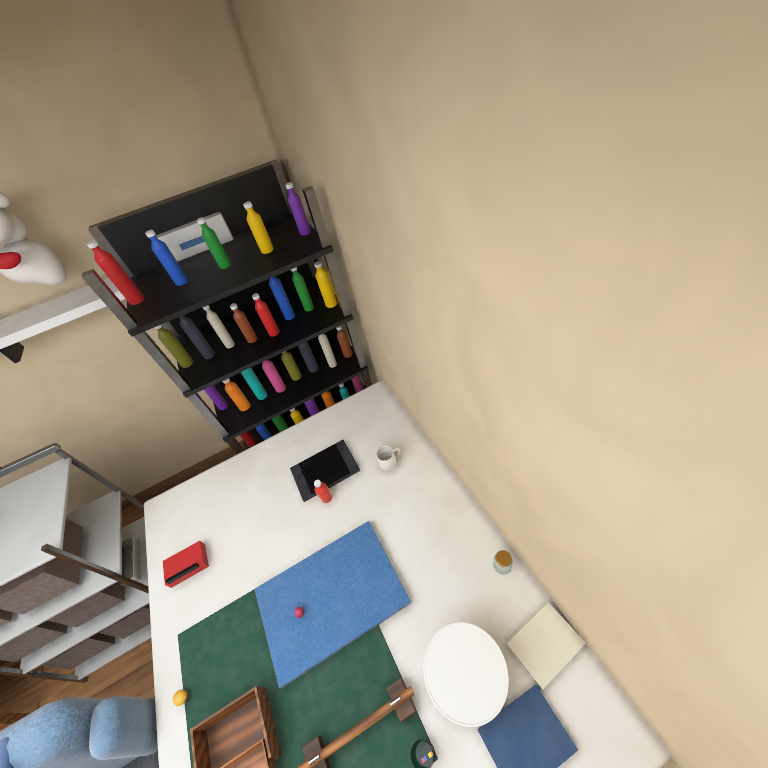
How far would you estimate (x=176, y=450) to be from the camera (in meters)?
2.846

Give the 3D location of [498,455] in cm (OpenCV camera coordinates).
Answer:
(37.9, 23.7, 125.0)

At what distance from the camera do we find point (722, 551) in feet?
1.987

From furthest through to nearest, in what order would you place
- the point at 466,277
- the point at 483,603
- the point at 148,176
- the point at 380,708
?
1. the point at 148,176
2. the point at 483,603
3. the point at 380,708
4. the point at 466,277

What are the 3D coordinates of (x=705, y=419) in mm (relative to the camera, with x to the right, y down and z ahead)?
(448, 49, 526)

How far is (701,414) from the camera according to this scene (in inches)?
20.78

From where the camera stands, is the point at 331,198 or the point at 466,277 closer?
the point at 466,277

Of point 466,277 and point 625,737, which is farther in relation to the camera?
point 625,737

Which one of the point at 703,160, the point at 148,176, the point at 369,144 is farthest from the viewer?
the point at 148,176

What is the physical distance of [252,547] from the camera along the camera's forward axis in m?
1.775

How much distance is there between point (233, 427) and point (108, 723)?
50.13 inches

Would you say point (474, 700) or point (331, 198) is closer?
point (474, 700)

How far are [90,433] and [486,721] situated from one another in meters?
2.658

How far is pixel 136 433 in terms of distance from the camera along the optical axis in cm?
259.9

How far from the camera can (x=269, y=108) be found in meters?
1.787

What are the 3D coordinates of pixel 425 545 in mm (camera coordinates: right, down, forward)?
(181, 704, 1644)

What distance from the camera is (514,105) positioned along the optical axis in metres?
0.567

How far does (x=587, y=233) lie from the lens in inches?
21.92

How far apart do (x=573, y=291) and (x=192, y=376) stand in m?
1.821

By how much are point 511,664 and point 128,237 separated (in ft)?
7.871

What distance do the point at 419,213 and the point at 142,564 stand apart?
239.5cm

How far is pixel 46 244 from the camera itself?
1767 mm

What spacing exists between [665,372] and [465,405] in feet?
2.540
